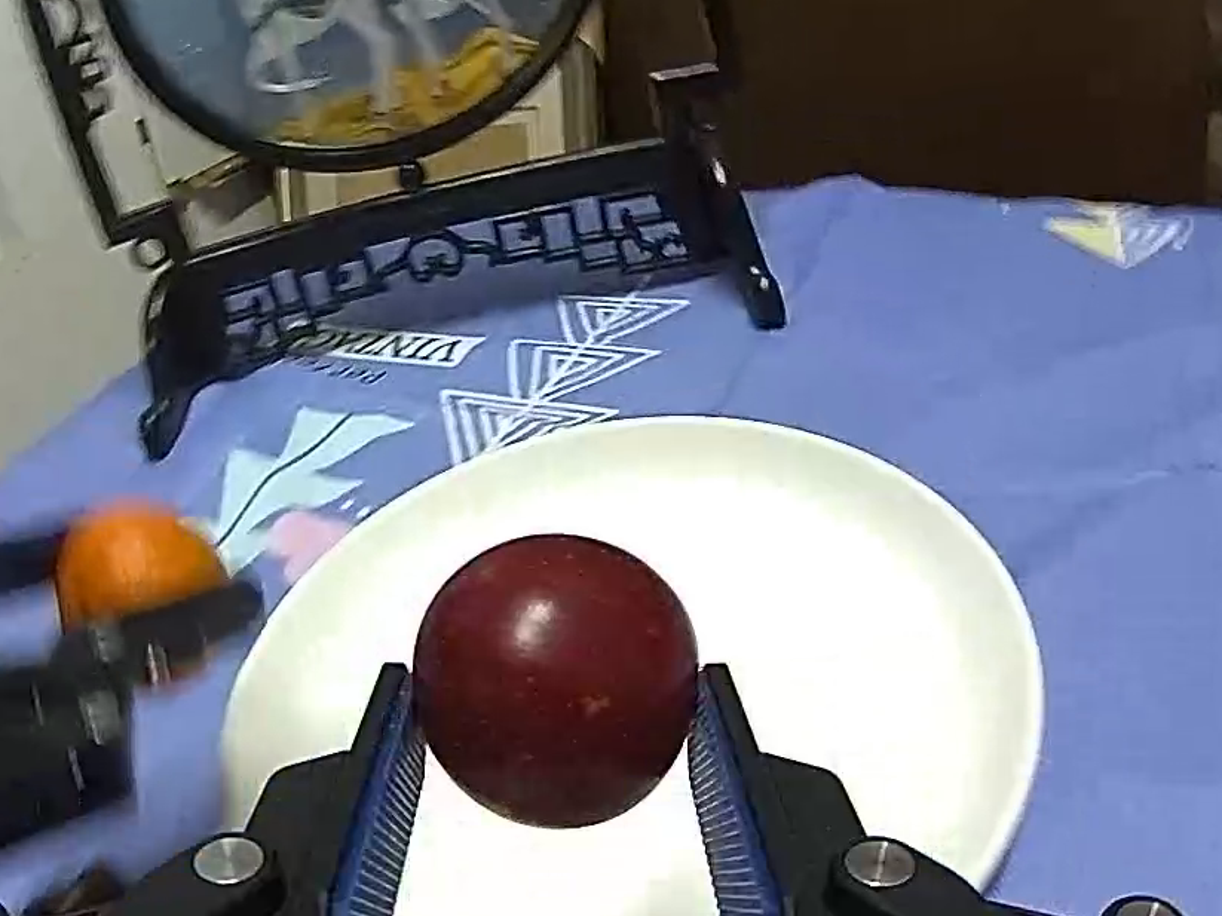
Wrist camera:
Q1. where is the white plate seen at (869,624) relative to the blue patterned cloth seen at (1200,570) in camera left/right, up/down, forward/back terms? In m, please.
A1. left: 0.129 meters / down: 0.015 meters / forward: 0.022 meters

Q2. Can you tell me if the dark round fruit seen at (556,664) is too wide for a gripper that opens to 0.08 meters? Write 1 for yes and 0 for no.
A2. 0

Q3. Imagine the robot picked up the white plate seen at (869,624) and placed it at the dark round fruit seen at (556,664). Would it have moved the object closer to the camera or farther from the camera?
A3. closer

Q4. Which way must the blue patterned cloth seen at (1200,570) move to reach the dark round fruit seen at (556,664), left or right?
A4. left

